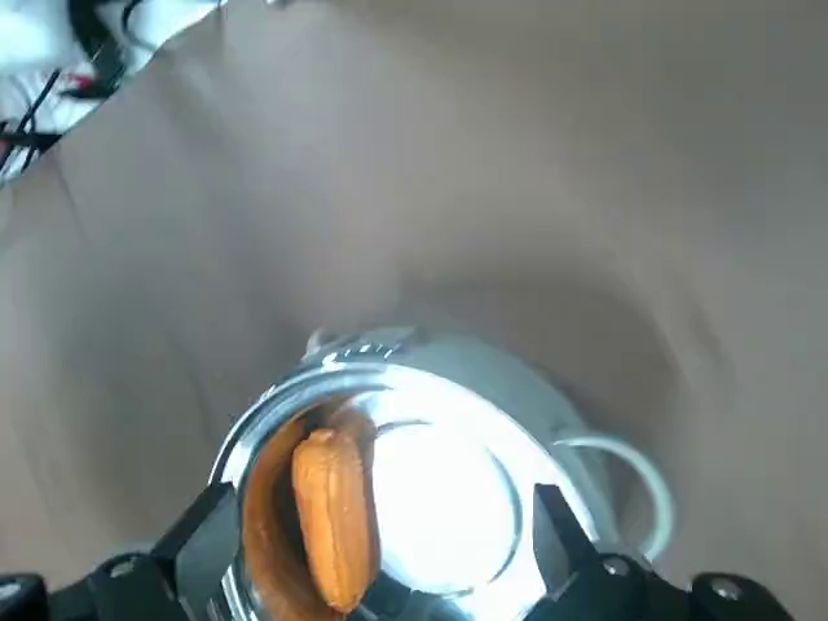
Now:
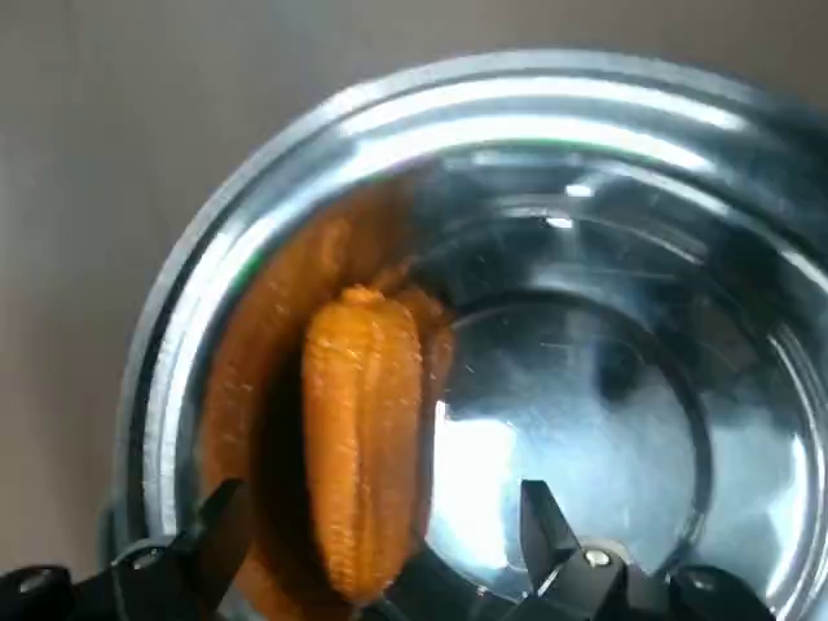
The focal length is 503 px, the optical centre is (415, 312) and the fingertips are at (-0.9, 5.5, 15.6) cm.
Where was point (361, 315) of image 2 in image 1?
[321, 450]
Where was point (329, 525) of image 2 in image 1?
[321, 569]
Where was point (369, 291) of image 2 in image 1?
[325, 432]
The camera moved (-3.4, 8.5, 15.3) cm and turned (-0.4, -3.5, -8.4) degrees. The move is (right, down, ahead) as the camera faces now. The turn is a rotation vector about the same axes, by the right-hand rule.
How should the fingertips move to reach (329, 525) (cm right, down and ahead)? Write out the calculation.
In image 1: (321, 569)
Lens distortion: small, but the point shifts too little to triangulate reliably
Estimated depth ~ 19.5 cm
Right of the camera = (x - centre x) * depth / focal length = (329 - 415) * 19.5 / 503 = -3.3 cm
Down from the camera = (y - centre y) * depth / focal length = (525 - 312) * 19.5 / 503 = 8.3 cm
From the fingertips = (right, down, depth) - fingertips = (-3.3, 8.3, 19.5) - (-0.9, 5.5, 15.6) = (-2.4, 2.8, 3.9) cm
Between the fingers? no
